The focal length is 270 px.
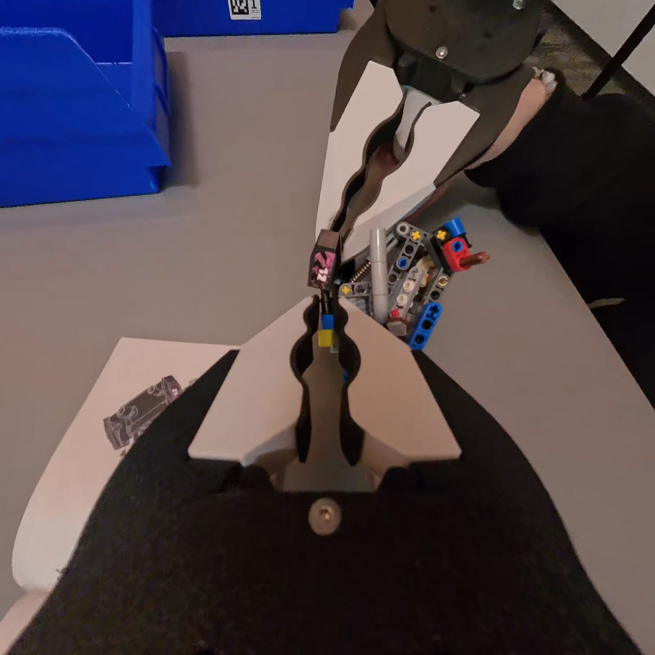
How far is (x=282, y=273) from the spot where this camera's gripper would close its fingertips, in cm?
7.0

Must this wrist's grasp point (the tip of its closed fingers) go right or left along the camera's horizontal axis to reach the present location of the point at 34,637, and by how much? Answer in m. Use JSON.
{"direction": "left", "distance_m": 0.042}

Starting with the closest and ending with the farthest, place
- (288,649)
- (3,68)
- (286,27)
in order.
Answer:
(288,649) < (3,68) < (286,27)

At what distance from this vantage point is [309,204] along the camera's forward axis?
237 millimetres

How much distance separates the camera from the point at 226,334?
0.186m

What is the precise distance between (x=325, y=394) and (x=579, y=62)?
10.409ft

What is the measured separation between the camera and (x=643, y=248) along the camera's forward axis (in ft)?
0.688

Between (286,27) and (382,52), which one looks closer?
(382,52)

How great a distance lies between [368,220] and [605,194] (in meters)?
0.211

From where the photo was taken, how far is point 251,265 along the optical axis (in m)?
0.208

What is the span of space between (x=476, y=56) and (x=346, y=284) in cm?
12.7

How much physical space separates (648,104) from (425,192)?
9.659 feet

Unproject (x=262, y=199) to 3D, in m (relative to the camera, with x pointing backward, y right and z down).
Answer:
(-0.235, -0.056, -0.109)

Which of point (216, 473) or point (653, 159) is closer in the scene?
point (216, 473)

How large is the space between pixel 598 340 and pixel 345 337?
22.6 centimetres

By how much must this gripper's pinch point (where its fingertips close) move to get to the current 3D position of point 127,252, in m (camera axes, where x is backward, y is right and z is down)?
(-0.050, -0.148, -0.041)

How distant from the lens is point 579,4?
6.599ft

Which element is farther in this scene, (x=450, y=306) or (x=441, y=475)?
(x=450, y=306)

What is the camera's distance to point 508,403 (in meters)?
0.184

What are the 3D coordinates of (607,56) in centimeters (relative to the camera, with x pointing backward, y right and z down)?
(-194.1, 197.4, -191.2)

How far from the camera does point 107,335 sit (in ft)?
0.584

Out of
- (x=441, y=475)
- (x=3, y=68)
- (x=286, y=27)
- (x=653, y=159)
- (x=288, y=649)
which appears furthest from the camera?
(x=286, y=27)

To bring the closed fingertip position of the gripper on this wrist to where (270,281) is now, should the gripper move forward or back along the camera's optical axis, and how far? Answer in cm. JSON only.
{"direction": "forward", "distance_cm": 5.2}

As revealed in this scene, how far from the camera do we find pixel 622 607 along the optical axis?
14.6 centimetres

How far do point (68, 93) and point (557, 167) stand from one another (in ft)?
1.060

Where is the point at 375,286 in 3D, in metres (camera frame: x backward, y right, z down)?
(-0.135, 0.023, -0.020)

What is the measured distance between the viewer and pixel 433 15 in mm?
136
